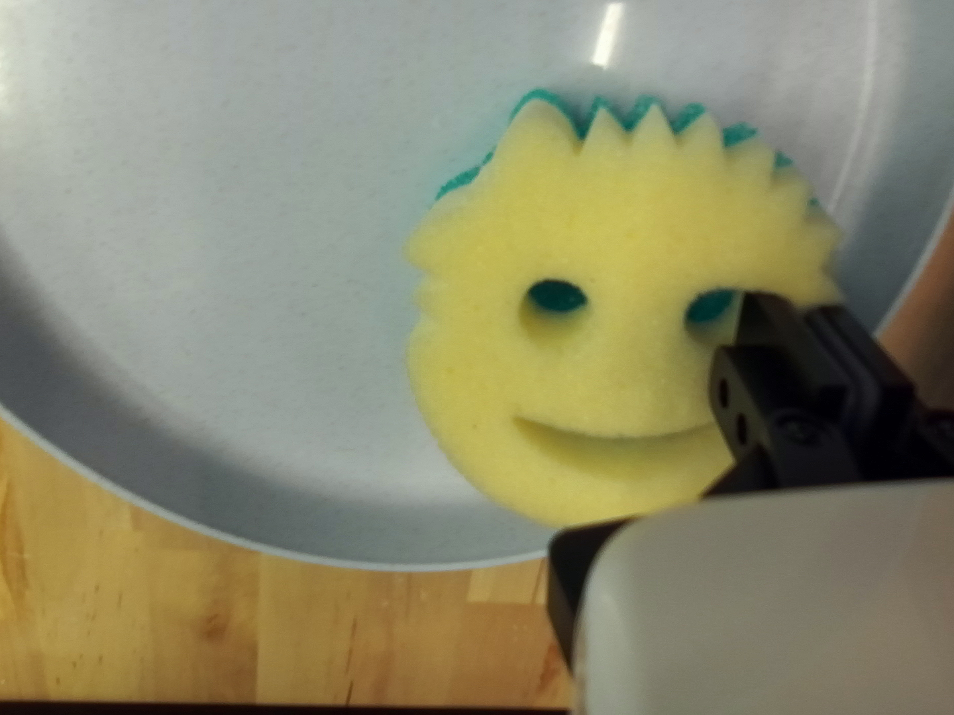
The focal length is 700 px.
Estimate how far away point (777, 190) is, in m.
0.138
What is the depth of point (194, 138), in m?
0.164
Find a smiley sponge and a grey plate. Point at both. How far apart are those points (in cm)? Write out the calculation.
Smiley sponge: pixel (594, 244), depth: about 14.3 cm
Grey plate: pixel (161, 165), depth: about 16.5 cm
Difference in the image plane: about 10.1 cm
Depth difference = 16.5 - 14.3 = 2.2 cm
Distance = sqrt(difference in the image plane^2 + depth difference^2) = sqrt(10.1^2 + 2.2^2) = 10.3 cm
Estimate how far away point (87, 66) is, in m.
0.154
